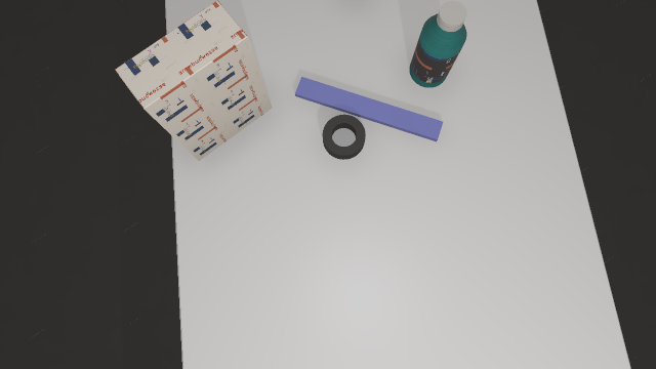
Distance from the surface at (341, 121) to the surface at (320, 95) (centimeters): 5 cm
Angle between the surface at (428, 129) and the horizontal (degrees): 1 degree
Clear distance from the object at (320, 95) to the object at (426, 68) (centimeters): 4 cm
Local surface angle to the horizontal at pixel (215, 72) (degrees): 90 degrees
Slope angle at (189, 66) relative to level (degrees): 0 degrees
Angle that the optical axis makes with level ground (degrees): 77 degrees
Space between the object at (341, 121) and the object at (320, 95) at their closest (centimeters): 1 cm
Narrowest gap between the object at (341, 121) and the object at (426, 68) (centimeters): 10 cm
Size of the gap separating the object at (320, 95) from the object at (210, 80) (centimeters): 4 cm
